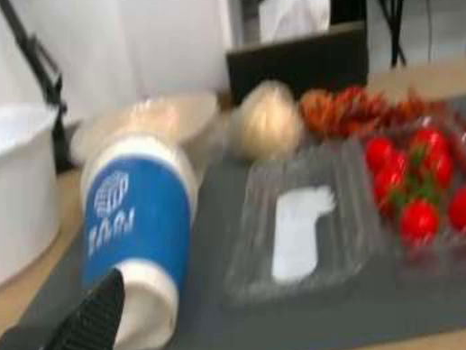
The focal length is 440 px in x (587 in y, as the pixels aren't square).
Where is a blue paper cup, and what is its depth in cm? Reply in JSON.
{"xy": [138, 187], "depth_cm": 30.6}
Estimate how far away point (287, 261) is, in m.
0.332
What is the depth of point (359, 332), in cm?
26.4
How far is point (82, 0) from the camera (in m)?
0.769
